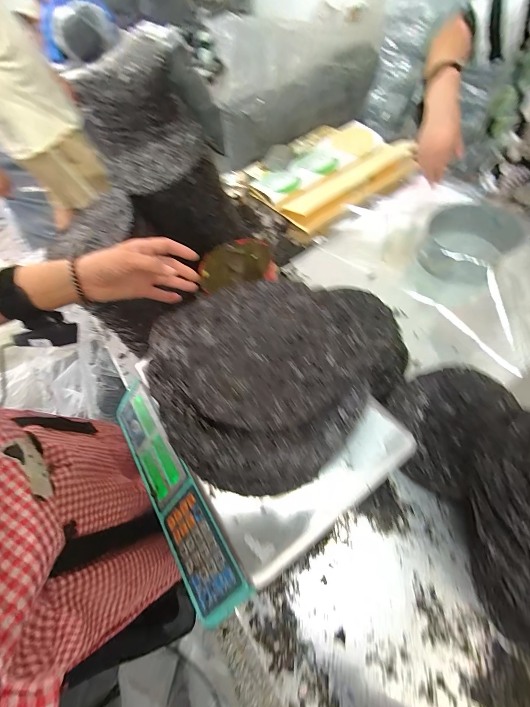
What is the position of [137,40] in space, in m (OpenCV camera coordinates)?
(-0.756, -1.851, 1.635)

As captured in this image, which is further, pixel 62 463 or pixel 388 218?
pixel 388 218

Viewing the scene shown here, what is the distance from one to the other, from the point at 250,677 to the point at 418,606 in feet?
2.659

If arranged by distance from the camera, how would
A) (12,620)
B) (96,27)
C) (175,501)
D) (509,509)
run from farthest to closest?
(96,27)
(175,501)
(509,509)
(12,620)

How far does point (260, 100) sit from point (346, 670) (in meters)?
1.482

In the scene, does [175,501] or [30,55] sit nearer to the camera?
[175,501]

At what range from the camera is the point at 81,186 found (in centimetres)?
125.8

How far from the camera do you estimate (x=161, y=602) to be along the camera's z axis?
0.589m

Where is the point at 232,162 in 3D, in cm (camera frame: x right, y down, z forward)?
(-14.1, -83.2, 120.7)

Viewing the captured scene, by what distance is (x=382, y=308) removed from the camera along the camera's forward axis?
1.852 ft

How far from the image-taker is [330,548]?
1.519 feet

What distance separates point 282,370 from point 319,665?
1.480 ft

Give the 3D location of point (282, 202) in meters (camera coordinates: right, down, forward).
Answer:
(0.060, -0.507, 0.926)

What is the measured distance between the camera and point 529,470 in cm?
30.4

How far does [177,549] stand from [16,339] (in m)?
0.340

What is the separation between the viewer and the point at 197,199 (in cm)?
54.6

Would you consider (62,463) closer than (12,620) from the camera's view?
No

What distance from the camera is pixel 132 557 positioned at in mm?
420

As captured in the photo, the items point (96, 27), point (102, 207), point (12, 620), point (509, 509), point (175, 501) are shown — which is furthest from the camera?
point (96, 27)

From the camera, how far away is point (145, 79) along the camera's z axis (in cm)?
55.2

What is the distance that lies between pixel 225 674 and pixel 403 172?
1709 millimetres

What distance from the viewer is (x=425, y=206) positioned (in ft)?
2.358

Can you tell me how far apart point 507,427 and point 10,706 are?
1.660 feet
